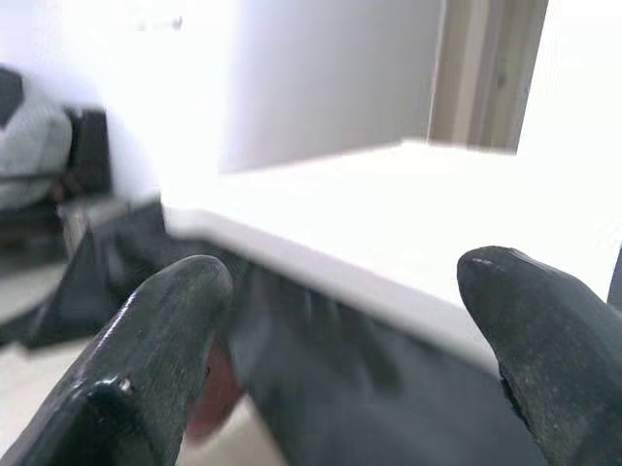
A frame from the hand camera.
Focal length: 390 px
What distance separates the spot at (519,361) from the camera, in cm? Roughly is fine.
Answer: 8
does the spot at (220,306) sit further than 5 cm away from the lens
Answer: yes
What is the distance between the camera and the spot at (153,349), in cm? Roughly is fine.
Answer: 6
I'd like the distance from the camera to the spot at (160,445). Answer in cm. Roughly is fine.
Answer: 7
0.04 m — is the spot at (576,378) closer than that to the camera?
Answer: no
